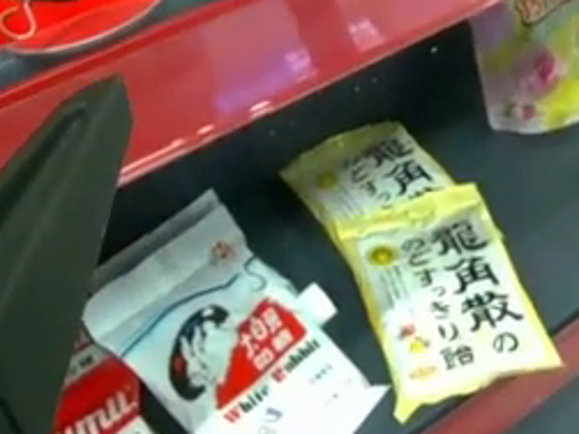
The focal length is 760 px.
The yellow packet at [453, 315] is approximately 12.6 cm in width.
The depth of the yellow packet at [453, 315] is 60.6 cm.
